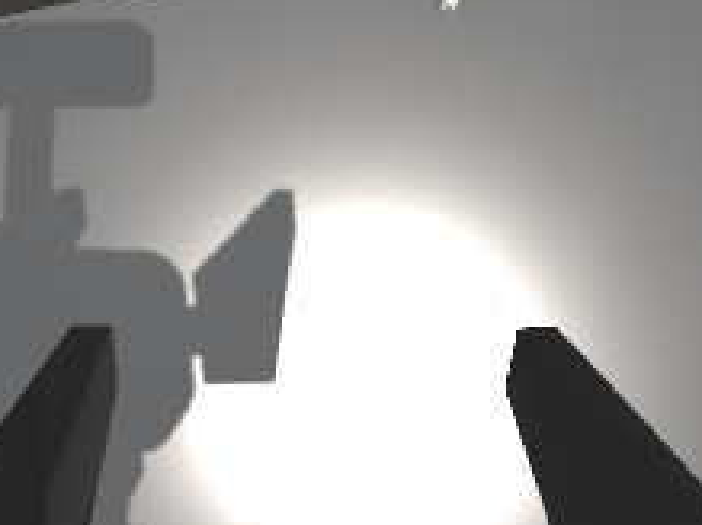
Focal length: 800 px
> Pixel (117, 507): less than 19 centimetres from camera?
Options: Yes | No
No
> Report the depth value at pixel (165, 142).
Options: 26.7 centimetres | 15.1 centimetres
26.7 centimetres
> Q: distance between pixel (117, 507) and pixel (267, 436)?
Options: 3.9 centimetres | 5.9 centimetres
5.9 centimetres
